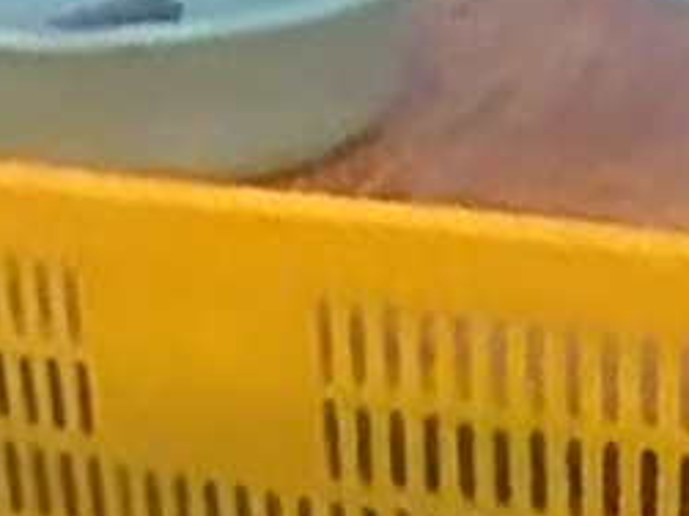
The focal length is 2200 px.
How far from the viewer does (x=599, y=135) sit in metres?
1.15

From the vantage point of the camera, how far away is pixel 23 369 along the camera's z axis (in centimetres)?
89.2

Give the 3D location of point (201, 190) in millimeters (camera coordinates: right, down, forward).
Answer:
(-52, -25, 806)

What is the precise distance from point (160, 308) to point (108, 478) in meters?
0.09

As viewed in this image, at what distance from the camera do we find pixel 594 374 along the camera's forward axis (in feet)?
2.54

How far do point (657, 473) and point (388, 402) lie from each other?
101mm

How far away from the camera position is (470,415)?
0.81 meters

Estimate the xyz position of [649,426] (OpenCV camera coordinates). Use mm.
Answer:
(107, 60, 786)

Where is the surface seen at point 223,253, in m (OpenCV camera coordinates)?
(-0.045, -0.002, 0.818)

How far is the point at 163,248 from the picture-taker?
82.6 centimetres

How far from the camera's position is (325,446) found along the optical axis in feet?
2.77

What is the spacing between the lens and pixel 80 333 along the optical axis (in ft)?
2.84

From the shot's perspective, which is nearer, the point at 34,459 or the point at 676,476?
the point at 676,476

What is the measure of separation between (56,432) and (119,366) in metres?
0.05

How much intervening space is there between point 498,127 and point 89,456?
14.86 inches

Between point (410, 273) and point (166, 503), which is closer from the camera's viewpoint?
point (410, 273)

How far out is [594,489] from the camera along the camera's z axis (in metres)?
0.81

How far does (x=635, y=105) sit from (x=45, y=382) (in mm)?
402

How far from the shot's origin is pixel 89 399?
0.88 metres

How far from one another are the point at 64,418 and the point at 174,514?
0.06 metres
